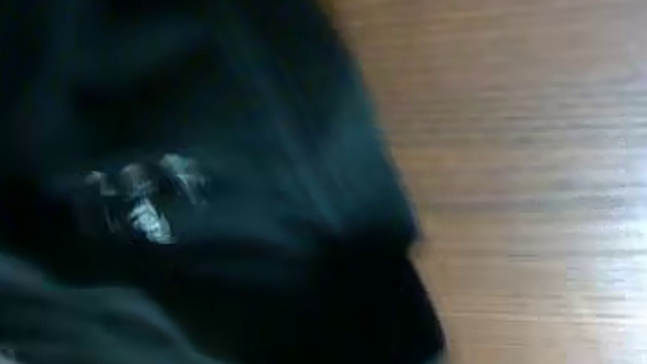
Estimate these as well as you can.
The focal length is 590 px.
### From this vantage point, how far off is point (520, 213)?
6.0 inches.

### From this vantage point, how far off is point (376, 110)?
5.7 inches.

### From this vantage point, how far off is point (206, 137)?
5.1 inches.

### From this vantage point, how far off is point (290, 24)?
4.9 inches.

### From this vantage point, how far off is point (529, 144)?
5.6 inches.

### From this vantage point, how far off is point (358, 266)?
5.7 inches.

